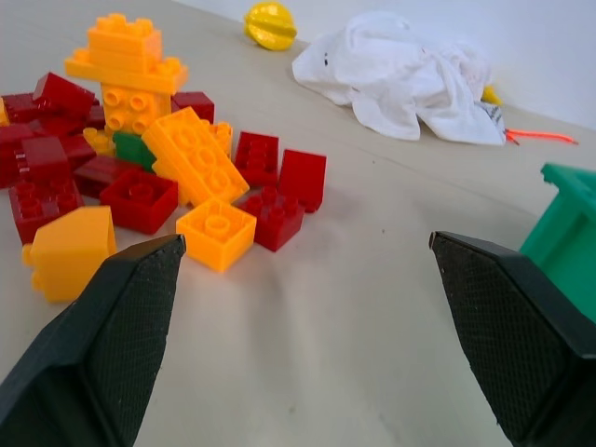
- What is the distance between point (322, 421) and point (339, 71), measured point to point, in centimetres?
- Approximately 37.2 centimetres.
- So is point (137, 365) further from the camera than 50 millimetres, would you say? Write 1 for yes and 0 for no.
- 1
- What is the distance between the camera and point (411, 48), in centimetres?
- Approximately 41.3 centimetres.
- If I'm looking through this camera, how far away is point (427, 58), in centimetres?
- Close to 40.9 centimetres.
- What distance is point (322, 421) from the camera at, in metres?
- Maybe 0.141 metres.
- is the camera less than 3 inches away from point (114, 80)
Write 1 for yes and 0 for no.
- 0
